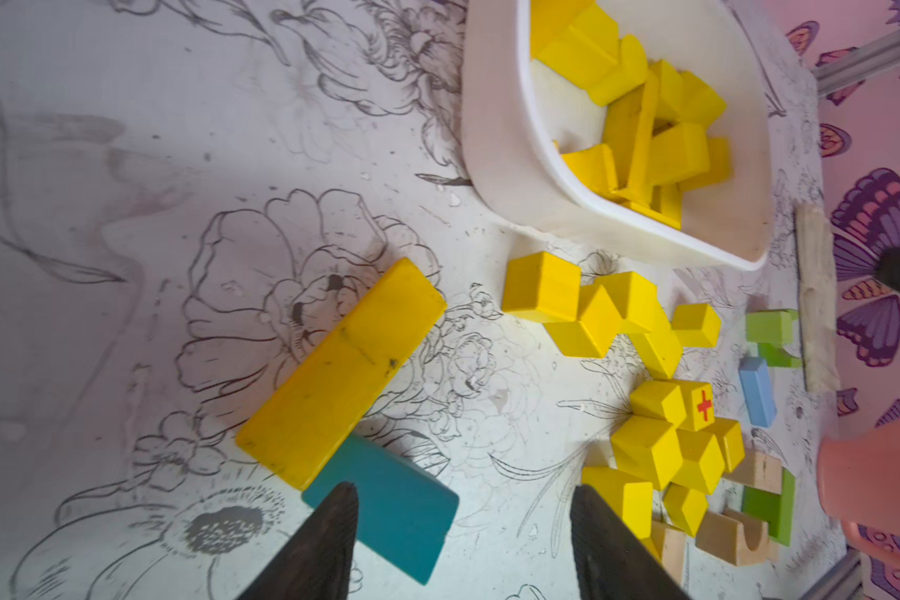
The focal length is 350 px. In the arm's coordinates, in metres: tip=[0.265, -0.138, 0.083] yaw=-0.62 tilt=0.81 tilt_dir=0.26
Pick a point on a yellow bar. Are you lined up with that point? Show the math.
Yellow bar: pixel (341, 367)
Where the gripper would land, going straight down: (388, 453)
Offset right in the image ≈ -0.020 m
Offset up in the image ≈ 0.033 m
Image right, in the arm's axes = (cos(yaw), sin(yaw)) = (cos(-0.62), sin(-0.62)) = (0.814, -0.581)
Image up, in the arm's axes = (-sin(yaw), cos(yaw)) = (0.581, 0.814)
Move = offset right × image right + offset up × image up = -0.020 × (0.814, -0.581) + 0.033 × (0.581, 0.814) = (0.003, 0.038) m
Target = tip + move = (0.265, -0.138) + (0.003, 0.038) = (0.268, -0.100) m
Distance to move = √(0.003² + 0.038²) = 0.038 m
Lined up (within 0.02 m)? 0.038 ≥ 0.02, so no
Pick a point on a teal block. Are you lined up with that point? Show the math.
Teal block: pixel (383, 513)
Where the gripper would land, going straight down: (388, 453)
Offset right in the image ≈ -0.003 m
Offset up in the image ≈ -0.020 m
Image right, in the arm's axes = (cos(yaw), sin(yaw)) = (cos(-0.62), sin(-0.62)) = (0.814, -0.581)
Image up, in the arm's axes = (-sin(yaw), cos(yaw)) = (0.581, 0.814)
Move = offset right × image right + offset up × image up = -0.003 × (0.814, -0.581) + (-0.020) × (0.581, 0.814) = (-0.014, -0.015) m
Target = tip + move = (0.265, -0.138) + (-0.014, -0.015) = (0.251, -0.153) m
Distance to move = √((-0.014)² + (-0.015)²) = 0.021 m
Lined up (within 0.02 m)? 0.021 ≥ 0.02, so no
